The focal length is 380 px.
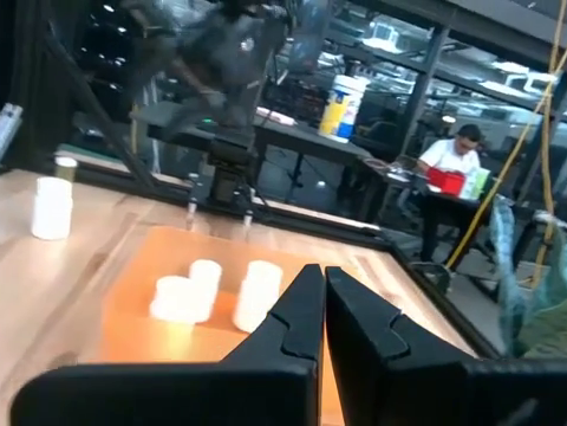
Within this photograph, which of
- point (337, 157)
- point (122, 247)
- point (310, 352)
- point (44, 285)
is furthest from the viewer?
point (337, 157)

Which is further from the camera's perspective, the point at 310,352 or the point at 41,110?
the point at 41,110

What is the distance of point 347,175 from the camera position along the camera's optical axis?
3445mm

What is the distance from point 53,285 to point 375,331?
431 millimetres

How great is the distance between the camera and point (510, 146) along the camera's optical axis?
3.677 m

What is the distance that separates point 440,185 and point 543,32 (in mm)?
2202

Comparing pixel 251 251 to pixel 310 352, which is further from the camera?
pixel 251 251

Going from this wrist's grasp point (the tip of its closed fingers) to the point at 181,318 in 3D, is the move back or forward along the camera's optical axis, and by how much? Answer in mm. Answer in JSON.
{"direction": "forward", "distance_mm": 222}

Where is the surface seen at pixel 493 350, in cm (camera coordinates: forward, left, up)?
(49.5, -27.8, -18.2)

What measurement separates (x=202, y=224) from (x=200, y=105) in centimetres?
25.2

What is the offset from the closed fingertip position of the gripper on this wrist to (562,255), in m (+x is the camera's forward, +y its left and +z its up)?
(0.185, -0.208, -0.014)

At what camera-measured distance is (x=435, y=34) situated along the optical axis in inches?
134.59

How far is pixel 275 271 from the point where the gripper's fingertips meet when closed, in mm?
312

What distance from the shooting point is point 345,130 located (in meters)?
1.318

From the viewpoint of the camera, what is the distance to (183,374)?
34 mm

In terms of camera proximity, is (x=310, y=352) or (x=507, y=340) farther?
(x=507, y=340)

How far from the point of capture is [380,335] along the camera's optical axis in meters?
0.064

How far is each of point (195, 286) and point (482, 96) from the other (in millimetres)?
3930

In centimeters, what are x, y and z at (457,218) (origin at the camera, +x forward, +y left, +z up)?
(289.5, -133.8, -4.1)

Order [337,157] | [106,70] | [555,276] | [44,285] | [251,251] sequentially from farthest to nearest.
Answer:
[106,70] → [337,157] → [251,251] → [44,285] → [555,276]

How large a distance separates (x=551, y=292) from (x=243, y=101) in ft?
1.294

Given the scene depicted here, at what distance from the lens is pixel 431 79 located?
3.523 metres

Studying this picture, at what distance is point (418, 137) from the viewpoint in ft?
12.030

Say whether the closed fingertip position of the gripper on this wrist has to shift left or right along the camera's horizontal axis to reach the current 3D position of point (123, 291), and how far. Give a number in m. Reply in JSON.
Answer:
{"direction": "left", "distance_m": 0.152}

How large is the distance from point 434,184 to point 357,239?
6.376ft

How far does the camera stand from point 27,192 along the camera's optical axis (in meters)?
0.605

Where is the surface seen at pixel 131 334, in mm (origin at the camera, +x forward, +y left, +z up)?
(295, 117, -93)
